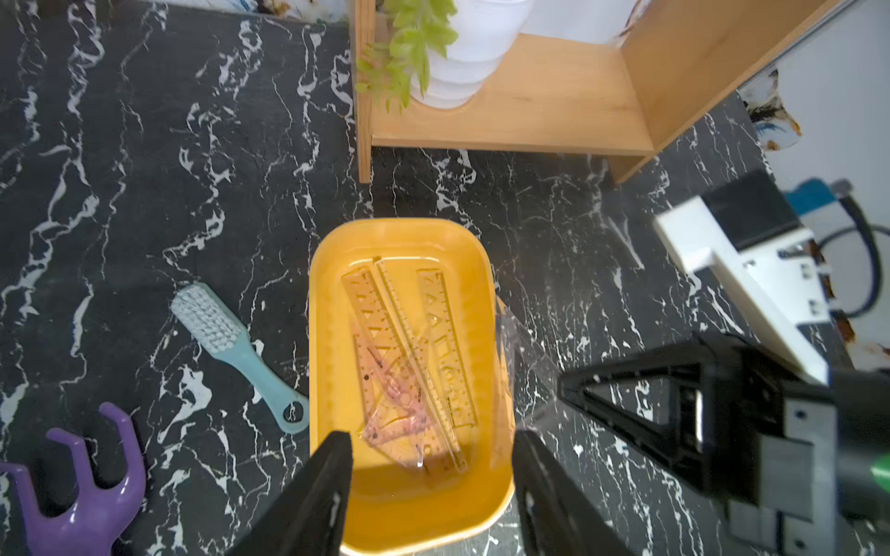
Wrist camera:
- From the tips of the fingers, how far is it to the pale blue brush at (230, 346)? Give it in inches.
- approximately 10.2 in
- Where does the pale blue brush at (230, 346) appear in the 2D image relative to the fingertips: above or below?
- above
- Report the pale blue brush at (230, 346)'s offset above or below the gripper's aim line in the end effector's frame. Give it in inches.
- down 3.7 in
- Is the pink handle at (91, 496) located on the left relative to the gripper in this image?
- yes
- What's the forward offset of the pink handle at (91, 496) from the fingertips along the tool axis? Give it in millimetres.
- approximately 76 mm
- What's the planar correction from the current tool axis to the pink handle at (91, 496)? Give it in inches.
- left 10.2 in, down 6.3 in
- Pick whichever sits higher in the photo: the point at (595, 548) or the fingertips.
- the fingertips
